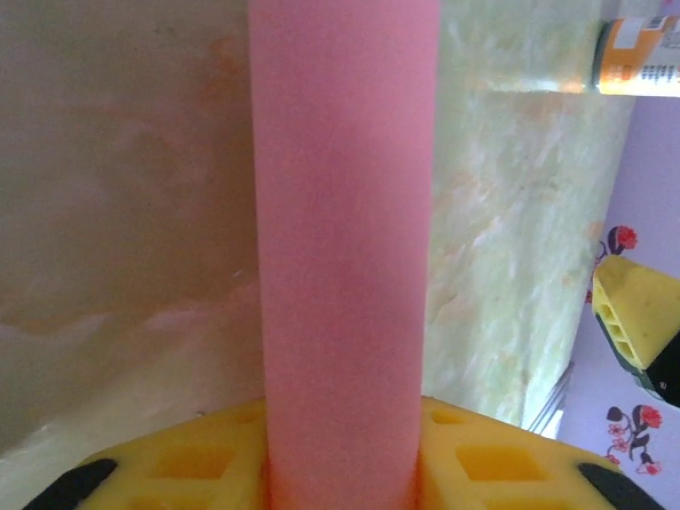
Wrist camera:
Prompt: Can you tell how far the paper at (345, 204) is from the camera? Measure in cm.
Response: 4.8

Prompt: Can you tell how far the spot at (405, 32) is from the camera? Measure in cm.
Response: 4.6

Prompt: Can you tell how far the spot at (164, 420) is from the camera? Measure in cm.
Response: 11.1

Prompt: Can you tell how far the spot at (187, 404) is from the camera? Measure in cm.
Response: 11.6

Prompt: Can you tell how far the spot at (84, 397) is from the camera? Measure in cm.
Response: 9.4

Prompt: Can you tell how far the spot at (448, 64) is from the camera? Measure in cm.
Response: 17.2

